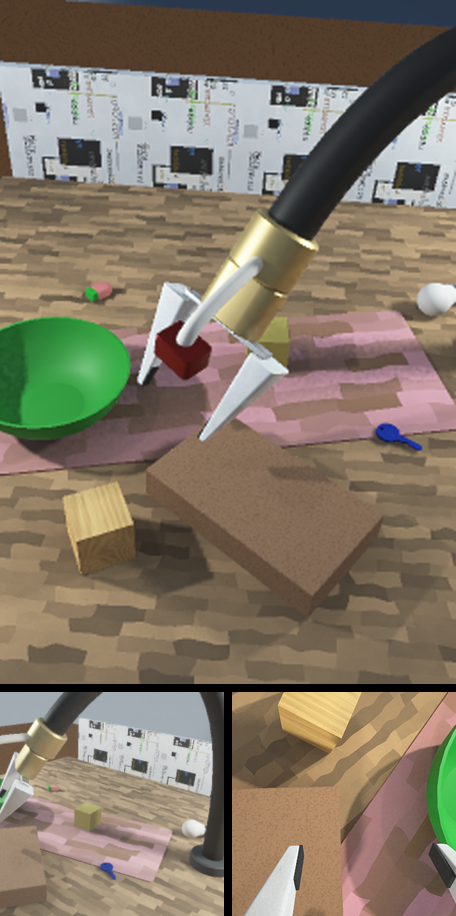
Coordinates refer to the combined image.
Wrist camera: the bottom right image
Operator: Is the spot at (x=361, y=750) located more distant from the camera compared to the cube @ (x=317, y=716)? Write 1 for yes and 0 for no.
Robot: 1
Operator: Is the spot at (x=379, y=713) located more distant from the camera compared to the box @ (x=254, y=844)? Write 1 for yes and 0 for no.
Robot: 1
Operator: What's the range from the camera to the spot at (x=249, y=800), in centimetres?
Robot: 14.0
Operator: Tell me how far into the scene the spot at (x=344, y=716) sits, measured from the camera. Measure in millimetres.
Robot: 143
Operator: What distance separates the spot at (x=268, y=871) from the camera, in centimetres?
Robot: 14.5
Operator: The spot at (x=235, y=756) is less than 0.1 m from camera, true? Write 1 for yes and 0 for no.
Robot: 0
